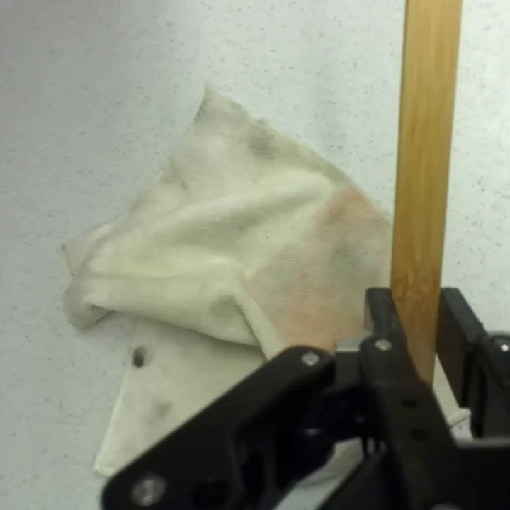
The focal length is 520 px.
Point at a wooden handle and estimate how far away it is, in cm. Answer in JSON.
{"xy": [431, 69], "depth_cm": 15.6}
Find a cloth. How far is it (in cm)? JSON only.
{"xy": [239, 259], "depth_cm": 35.5}
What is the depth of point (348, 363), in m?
0.129
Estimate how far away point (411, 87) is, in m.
0.158
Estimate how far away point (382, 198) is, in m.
0.340
